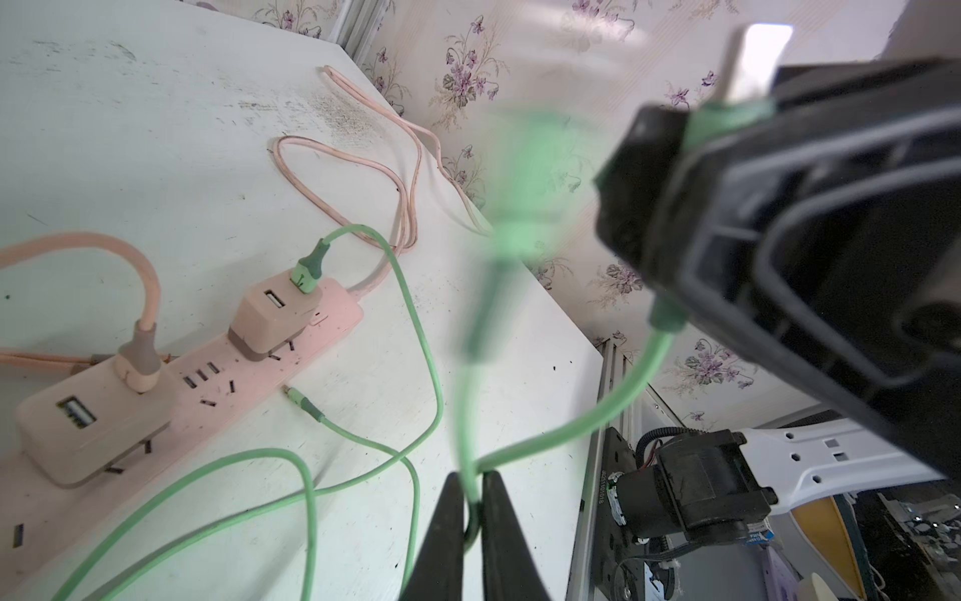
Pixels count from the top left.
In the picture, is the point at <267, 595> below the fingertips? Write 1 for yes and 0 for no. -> 1.
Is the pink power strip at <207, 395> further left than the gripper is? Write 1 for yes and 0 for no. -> 1
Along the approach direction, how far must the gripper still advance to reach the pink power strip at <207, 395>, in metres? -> Around 0.08 metres forward.
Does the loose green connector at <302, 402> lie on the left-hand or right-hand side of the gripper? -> Left, I think.
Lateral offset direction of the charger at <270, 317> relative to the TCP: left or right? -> The answer is left.
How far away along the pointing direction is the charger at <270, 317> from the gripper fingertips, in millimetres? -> Roughly 100 millimetres ahead of the tips.
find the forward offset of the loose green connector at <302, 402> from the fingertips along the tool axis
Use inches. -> The loose green connector at <302, 402>: 5 inches.
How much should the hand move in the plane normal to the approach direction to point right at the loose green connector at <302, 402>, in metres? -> The gripper should go 0.12 metres left and 0.08 metres down.
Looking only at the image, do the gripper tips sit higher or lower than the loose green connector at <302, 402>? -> In the image, the gripper tips appear lower than the loose green connector at <302, 402>.
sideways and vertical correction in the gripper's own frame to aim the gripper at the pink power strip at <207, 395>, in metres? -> The alignment correction needed for the pink power strip at <207, 395> in the end effector's frame is 0.15 metres left and 0.04 metres down.
